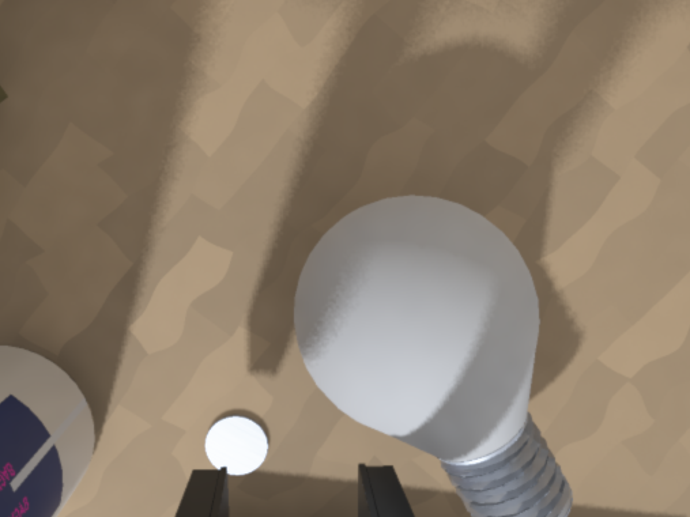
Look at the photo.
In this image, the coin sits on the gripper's left.
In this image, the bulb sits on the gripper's right.
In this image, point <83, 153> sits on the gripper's left.
